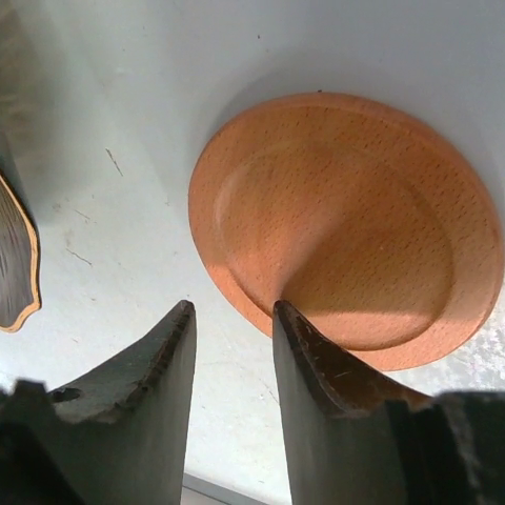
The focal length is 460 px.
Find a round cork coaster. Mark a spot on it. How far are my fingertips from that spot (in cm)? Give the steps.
Where the fingertips would meet: at (233, 307), depth ≈ 14.9 cm
Round cork coaster: at (344, 218), depth ≈ 11.7 cm
Ahead = object depth − fingertip depth = 11.7 − 14.9 = -3.2 cm
Right of the fingertips ≈ 2.9 cm
Down from the fingertips ≈ -2.7 cm
Total distance = √(ahead² + right² + down²) = √((-3.2)² + 2.9² + (-2.7)²) = 5.1 cm
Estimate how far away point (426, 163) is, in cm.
10.0
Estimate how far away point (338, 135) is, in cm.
10.6
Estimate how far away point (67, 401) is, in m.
0.071
